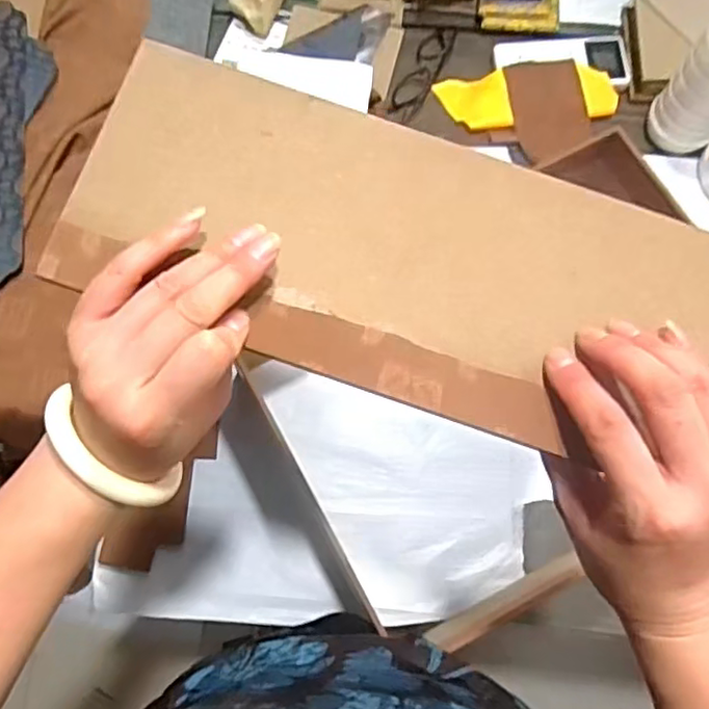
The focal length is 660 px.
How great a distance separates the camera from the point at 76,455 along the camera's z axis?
1.016 ft

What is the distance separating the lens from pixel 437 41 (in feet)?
2.865

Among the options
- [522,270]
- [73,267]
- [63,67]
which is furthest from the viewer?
[63,67]

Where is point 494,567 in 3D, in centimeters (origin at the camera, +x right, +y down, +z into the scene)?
(14.0, 21.5, 66.4)

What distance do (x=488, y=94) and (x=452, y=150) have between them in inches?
21.92

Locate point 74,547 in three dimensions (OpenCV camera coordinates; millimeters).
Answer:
(-138, 95, 311)

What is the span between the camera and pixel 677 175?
0.841 m

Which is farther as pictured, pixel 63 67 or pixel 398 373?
pixel 63 67

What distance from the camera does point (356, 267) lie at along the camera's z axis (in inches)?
12.59

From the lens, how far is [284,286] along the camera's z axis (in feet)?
1.019

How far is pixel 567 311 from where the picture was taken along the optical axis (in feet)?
1.074

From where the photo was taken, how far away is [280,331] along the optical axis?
0.304 m

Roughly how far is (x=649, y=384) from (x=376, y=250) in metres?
0.133

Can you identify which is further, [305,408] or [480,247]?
[305,408]

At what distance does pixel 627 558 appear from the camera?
0.950ft

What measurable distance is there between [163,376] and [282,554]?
446mm

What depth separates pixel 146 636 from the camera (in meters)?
1.280

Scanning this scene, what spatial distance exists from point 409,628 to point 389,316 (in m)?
0.437

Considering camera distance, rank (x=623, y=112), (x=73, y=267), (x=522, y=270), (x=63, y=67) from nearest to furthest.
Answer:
(x=73, y=267)
(x=522, y=270)
(x=63, y=67)
(x=623, y=112)

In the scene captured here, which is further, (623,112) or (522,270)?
(623,112)

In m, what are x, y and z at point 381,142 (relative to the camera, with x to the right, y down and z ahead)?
(0.012, -0.102, 0.336)

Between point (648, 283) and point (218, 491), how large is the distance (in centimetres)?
47.9

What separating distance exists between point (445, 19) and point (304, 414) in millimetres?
545
